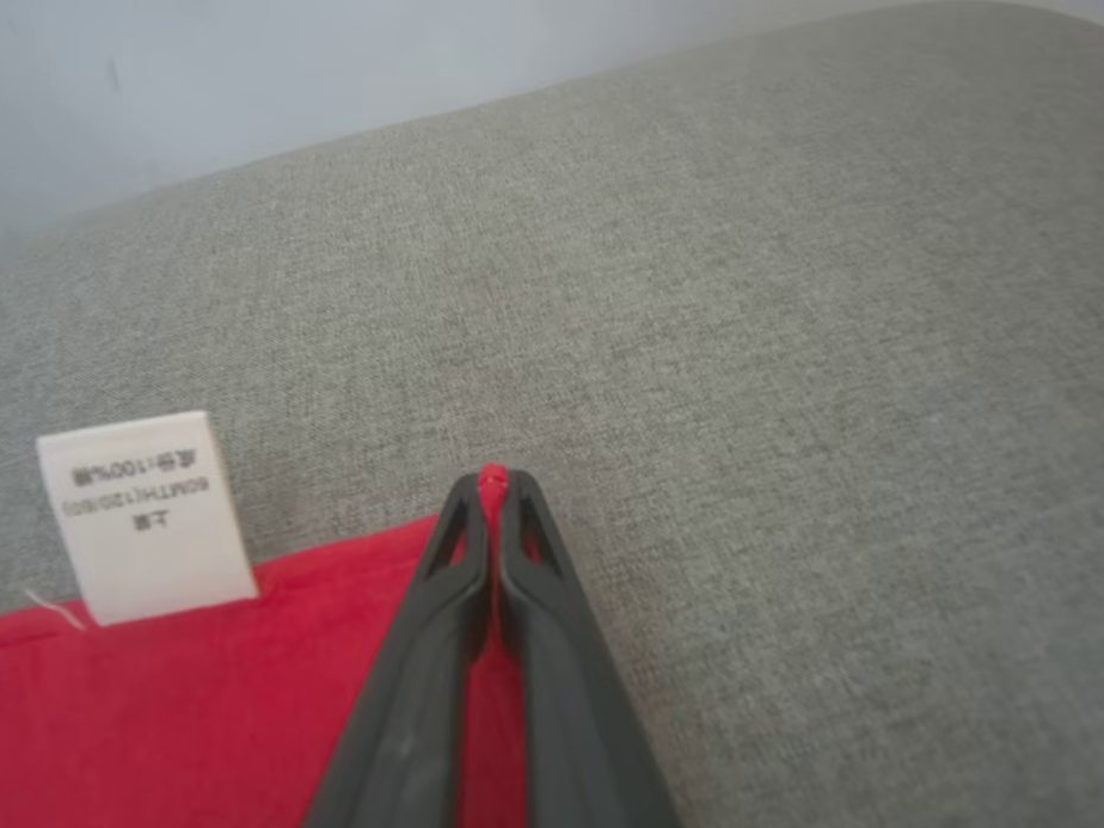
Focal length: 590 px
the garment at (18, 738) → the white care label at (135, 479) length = 5 cm
